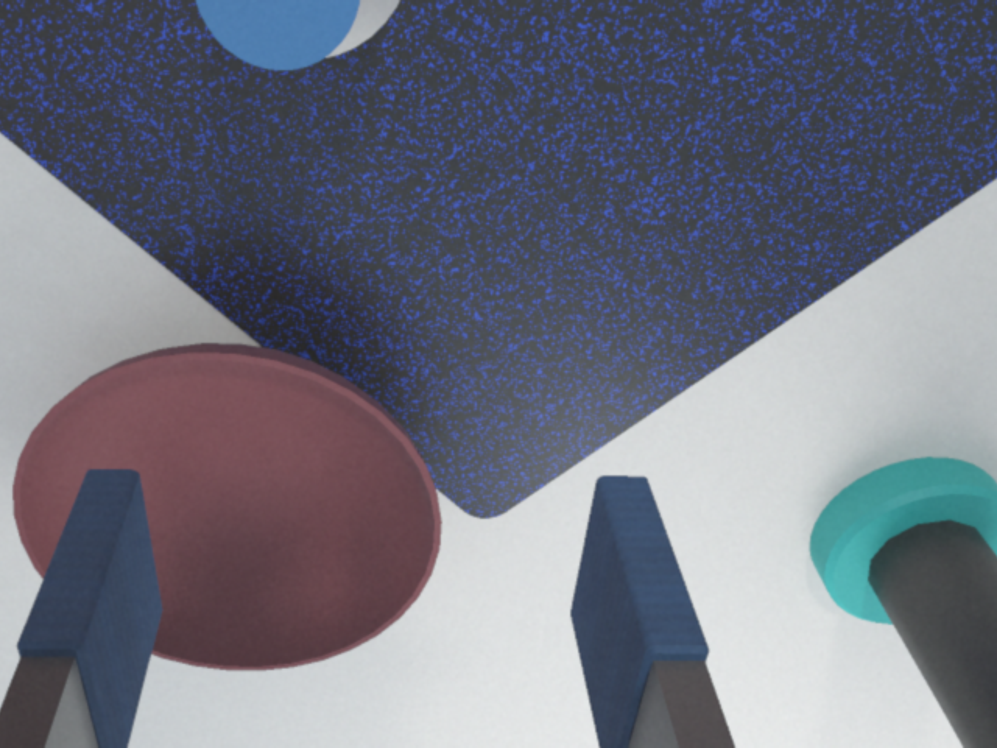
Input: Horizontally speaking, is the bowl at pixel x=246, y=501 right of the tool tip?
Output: No
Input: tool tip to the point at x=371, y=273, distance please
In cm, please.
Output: The gap from the gripper tips to the point at x=371, y=273 is around 26.6 centimetres.
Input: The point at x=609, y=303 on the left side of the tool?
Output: No
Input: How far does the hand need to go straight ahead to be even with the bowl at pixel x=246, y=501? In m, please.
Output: The forward offset of the bowl at pixel x=246, y=501 from the gripper's fingertips along the gripper's axis is 0.243 metres.
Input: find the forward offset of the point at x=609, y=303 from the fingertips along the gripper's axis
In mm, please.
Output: The approach depth from the fingertips to the point at x=609, y=303 is about 246 millimetres.
